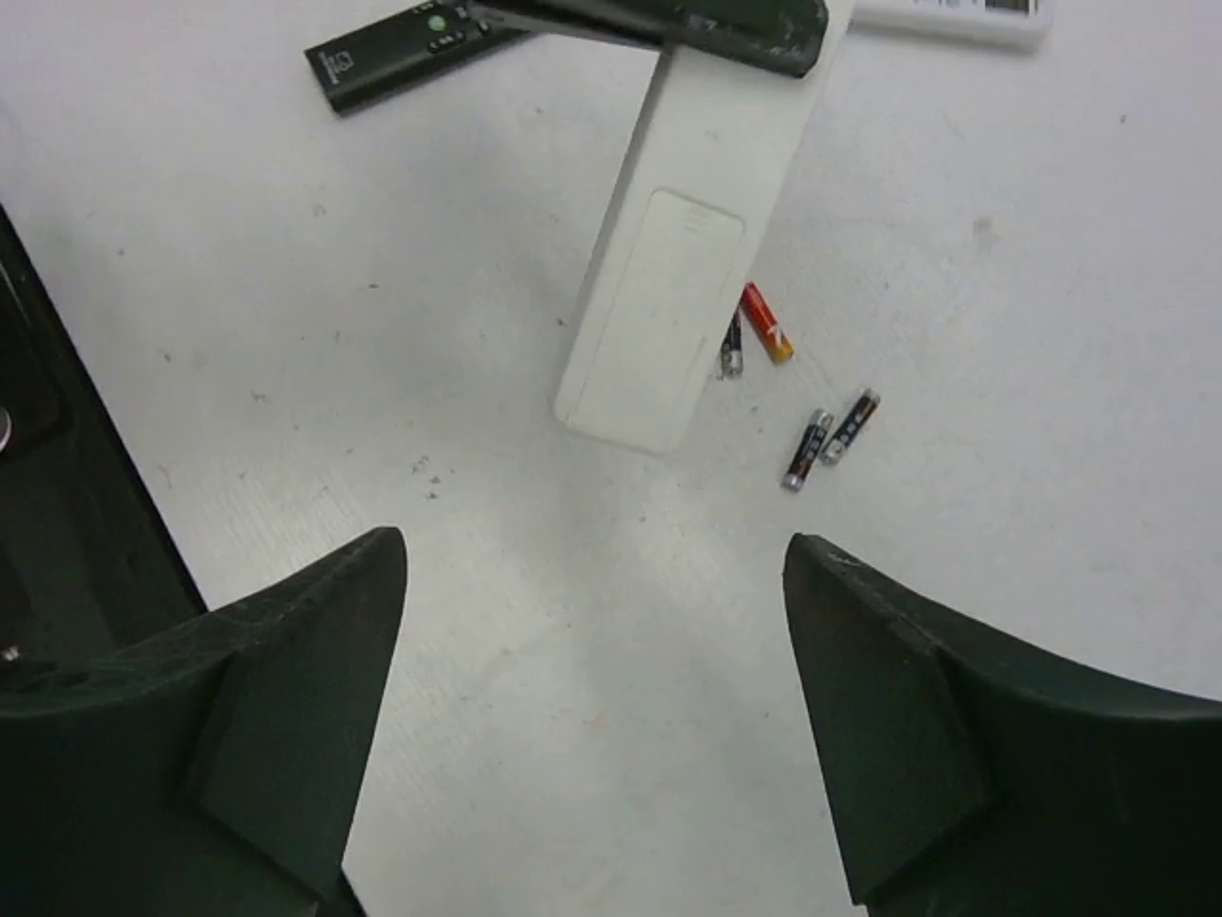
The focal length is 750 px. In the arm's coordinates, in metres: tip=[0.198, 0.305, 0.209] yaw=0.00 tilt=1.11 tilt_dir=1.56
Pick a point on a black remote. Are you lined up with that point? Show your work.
Black remote: pixel (430, 39)
Spot straight below the gripper: (589, 601)
Offset right in the picture ~ -0.089 m
Offset up in the picture ~ 0.297 m
Picture right, in the arm's axes = (cos(yaw), sin(yaw)) = (cos(0.00), sin(0.00)) = (1.000, 0.000)
Picture up, in the arm's axes = (-sin(yaw), cos(yaw)) = (0.000, 1.000)
Move = offset right * picture right + offset up * picture up = -0.089 * (1.000, 0.000) + 0.297 * (0.000, 1.000) = (-0.089, 0.297) m
Goal = tip + move = (0.198, 0.305) + (-0.089, 0.297) = (0.109, 0.602) m
Distance to move = sqrt((-0.089)**2 + 0.297**2) = 0.310 m
Lined up (within 0.02 m)? 0.310 >= 0.02, so no
